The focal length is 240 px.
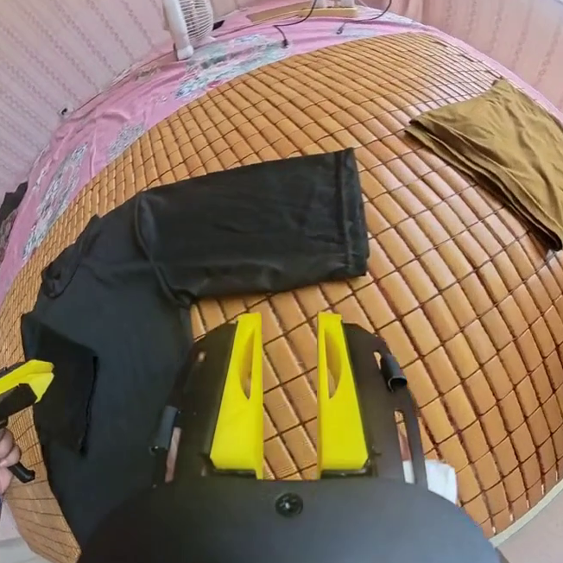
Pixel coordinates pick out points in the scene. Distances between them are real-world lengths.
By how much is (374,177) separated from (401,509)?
0.306m

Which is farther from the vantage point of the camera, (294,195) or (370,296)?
(294,195)

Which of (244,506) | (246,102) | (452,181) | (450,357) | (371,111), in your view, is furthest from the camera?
(246,102)

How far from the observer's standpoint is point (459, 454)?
0.151 m

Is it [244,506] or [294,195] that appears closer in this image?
[244,506]

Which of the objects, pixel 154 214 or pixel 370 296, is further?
pixel 154 214

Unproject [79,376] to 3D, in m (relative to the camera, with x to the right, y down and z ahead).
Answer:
(-0.321, 0.137, 0.285)

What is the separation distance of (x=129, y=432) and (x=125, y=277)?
0.214 m

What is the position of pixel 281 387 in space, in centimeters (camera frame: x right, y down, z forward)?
(-0.1, 10.0, 21.5)

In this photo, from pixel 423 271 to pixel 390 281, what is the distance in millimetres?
37

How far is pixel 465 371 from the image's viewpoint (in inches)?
6.96

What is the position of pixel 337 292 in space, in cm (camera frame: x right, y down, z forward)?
(5.4, 1.0, 23.2)

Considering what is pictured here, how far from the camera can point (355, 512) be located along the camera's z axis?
0.034m

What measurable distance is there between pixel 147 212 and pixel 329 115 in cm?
31.1

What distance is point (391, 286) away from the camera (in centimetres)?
22.1

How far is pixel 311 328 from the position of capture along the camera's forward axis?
0.228 m

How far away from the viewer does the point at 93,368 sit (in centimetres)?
28.7

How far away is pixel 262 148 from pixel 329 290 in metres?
0.237

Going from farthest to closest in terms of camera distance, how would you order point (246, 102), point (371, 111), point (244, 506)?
point (246, 102) → point (371, 111) → point (244, 506)

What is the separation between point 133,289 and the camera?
1.008 ft

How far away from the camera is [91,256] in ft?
1.171

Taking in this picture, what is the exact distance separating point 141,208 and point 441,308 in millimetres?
424

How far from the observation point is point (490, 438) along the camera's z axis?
0.147 meters
